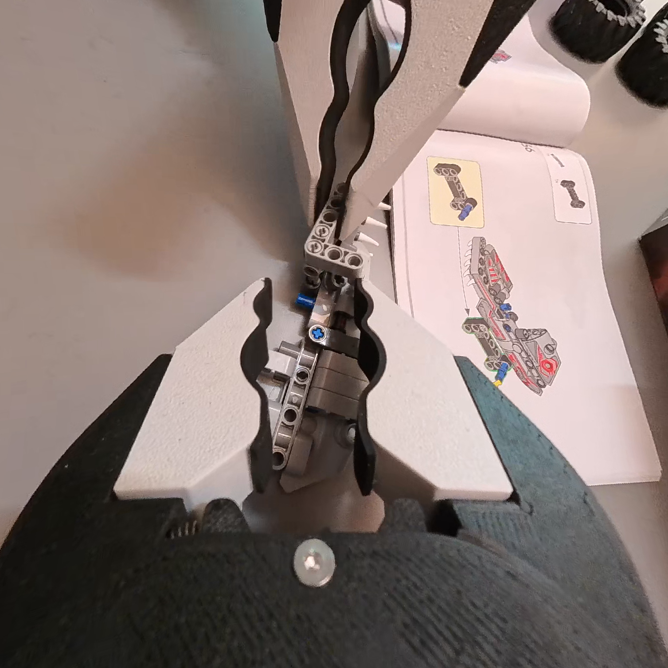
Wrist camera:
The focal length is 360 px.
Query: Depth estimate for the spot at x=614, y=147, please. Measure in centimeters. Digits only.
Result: 24.6
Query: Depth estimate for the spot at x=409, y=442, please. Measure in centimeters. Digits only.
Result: 7.3
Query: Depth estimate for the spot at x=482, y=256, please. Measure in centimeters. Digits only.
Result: 19.1
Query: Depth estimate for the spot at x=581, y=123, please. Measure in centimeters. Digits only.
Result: 21.7
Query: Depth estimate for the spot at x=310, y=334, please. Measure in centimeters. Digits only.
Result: 14.4
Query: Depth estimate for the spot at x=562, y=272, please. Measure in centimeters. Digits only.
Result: 20.3
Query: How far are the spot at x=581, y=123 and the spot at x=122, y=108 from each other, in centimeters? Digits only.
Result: 25.9
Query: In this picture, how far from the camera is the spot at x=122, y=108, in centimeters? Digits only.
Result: 16.2
